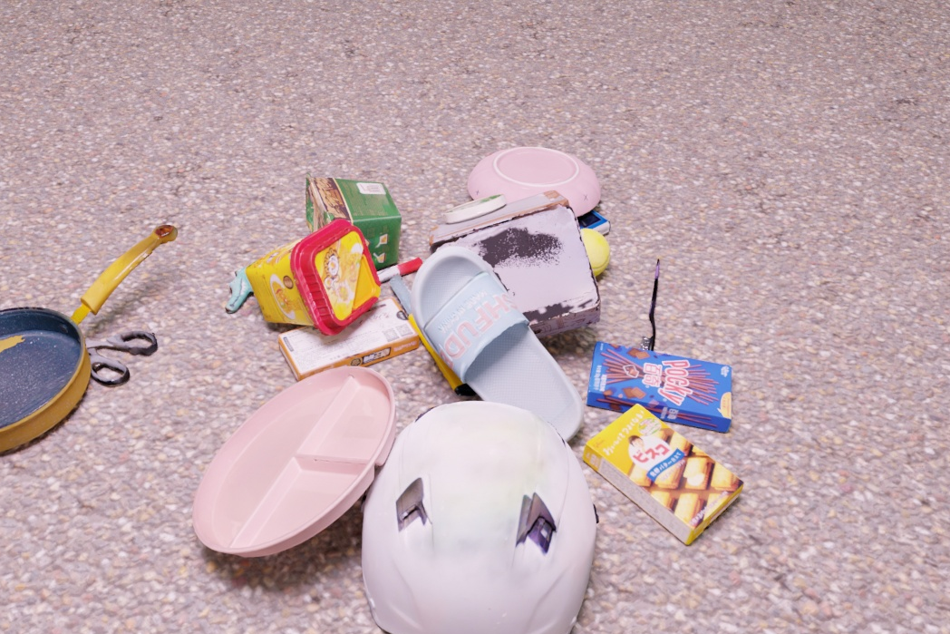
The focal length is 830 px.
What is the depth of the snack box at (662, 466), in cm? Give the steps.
Opposite edges: (605, 427), (716, 519)
Physical size parallel to the image plane ≈ 14.9 cm
Apparent size = √((716 - 605)² + (519 - 427)²) = 144 px
Distance = focal length × physical size / apparent size = 830 × 14.9 / 144 = 85.9 cm
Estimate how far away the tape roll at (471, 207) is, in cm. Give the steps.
Opposite edges: (443, 218), (505, 200)
Physical size parallel to the image plane ≈ 8.6 cm
Apparent size = √((505 - 443)² + (218 - 200)²) = 65 px
Distance = focal length × physical size / apparent size = 830 × 8.6 / 65 = 109.8 cm
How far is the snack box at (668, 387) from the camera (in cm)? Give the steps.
Opposite edges: (590, 373), (732, 400)
Physical size parallel to the image plane ≈ 16.4 cm
Apparent size = √((732 - 590)² + (400 - 373)²) = 145 px
Distance = focal length × physical size / apparent size = 830 × 16.4 / 145 = 93.9 cm
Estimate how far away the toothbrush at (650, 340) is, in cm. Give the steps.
Opposite edges: (657, 260), (647, 350)
Physical size parallel to the image plane ≈ 11.5 cm
Apparent size = √((657 - 647)² + (350 - 260)²) = 91 px
Distance = focal length × physical size / apparent size = 830 × 11.5 / 91 = 104.9 cm
